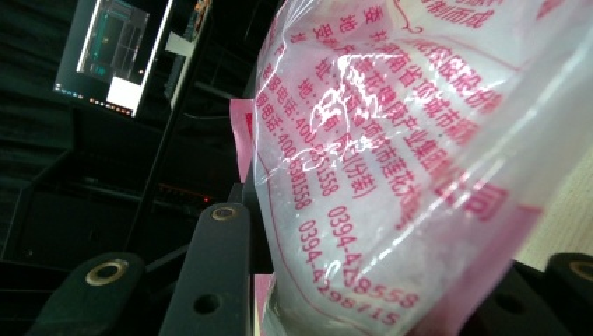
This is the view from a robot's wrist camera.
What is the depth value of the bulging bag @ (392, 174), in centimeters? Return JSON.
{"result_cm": 6.9}
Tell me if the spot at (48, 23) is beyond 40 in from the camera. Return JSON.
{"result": true}
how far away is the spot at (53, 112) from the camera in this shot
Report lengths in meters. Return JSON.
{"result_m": 1.636}
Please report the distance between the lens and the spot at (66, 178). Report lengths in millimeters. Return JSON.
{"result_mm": 1526}
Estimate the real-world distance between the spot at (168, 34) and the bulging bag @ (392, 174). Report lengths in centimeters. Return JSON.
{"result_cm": 168.1}
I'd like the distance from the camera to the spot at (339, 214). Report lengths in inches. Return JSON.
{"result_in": 2.8}
